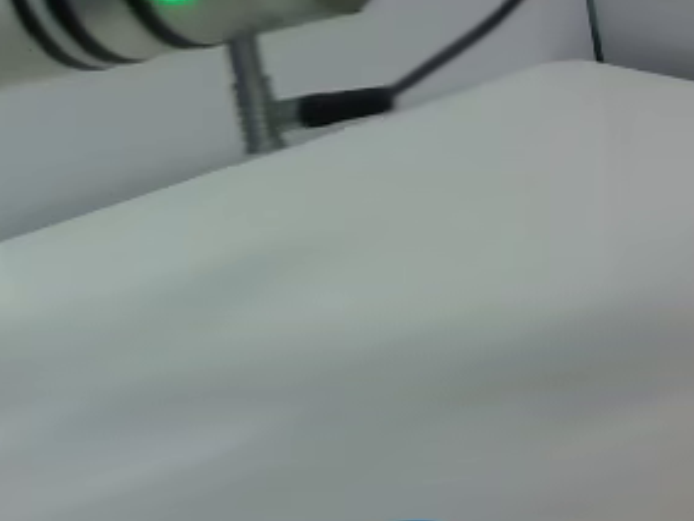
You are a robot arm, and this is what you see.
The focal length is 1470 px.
From the camera, how far is the white table at 15,465? Round it. Use a full sentence.

Seen from the camera, the white table at 15,465 lies at a depth of 55 centimetres.

What's the as-the-crow-flies distance from the point at 511,113 to the white table at 15,465? Round it. Use a full sentence.

Measured point to point, the point at 511,113 and the white table at 15,465 are 41 centimetres apart.

How far is the point at 573,470 from where the picture was taken? Round it. Use a full sentence.

The distance from the camera to the point at 573,470 comes out to 47 centimetres.

